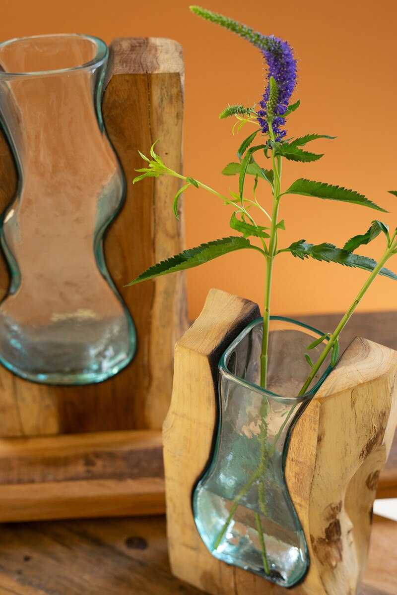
### Estimate the camera's range to the clear glass rim @ [260, 388]. In millimetres, please.
The clear glass rim @ [260, 388] sits about 703 mm away.

### Give me the range from the camera to the glass vase @ [257, 454]. In millimetres, please.
About 762 mm from the camera.

### From where the camera is, is the serrated green leaf @ [194, 257] the more distant one compared to pixel [74, 468]?
no

### What's the distance from my viewpoint to the green stem @ [269, 268]? In millimetres, please.
Close to 688 mm.

### Which is nearest the camera out of the purple flower spike @ [275, 66] and pixel [66, 268]?
The purple flower spike @ [275, 66] sits closer.

### depth from camera for pixel [208, 357]
In millimetres, please.
It's about 738 mm away.

### Estimate the distance between the camera and pixel [210, 483]. In millimetres, please.
Looks like 820 mm.

